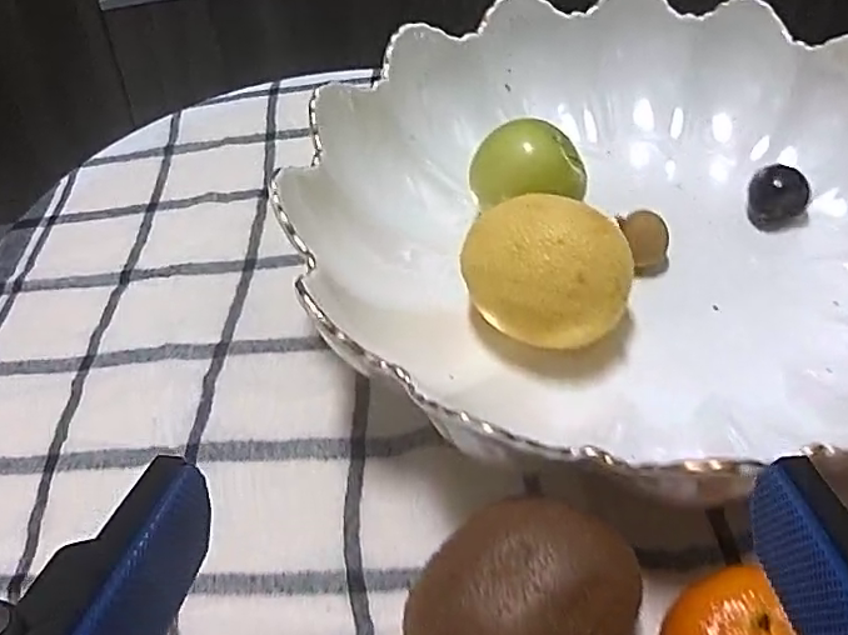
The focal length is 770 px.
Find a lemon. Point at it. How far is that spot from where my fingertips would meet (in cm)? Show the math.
Where the fingertips would meet: pixel (478, 458), depth ≈ 13.1 cm
Lemon: pixel (548, 268), depth ≈ 25.2 cm
Ahead = object depth − fingertip depth = 25.2 − 13.1 = 12.1 cm
Right of the fingertips ≈ 2.3 cm
Down from the fingertips ≈ -3.1 cm
Total distance = √(ahead² + right² + down²) = √(12.1² + 2.3² + (-3.1)²) = 12.7 cm
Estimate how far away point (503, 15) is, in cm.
37.5
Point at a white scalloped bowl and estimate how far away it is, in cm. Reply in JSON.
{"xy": [826, 335], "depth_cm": 28.1}
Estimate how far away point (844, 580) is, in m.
0.08
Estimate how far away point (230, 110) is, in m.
0.45
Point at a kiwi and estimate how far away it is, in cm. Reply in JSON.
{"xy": [520, 618], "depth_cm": 17.0}
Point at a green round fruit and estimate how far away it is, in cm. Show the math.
Location: (527, 155)
Edge pixels: (470, 166), (578, 156)
Apparent size = √((578 − 470)² + (166 − 156)²) = 108 px
Actual size ≈ 4.5 cm
Distance from the camera = focal length × actual size ÷ apparent size = 770 × 4.5 ÷ 108 = 32.1 cm
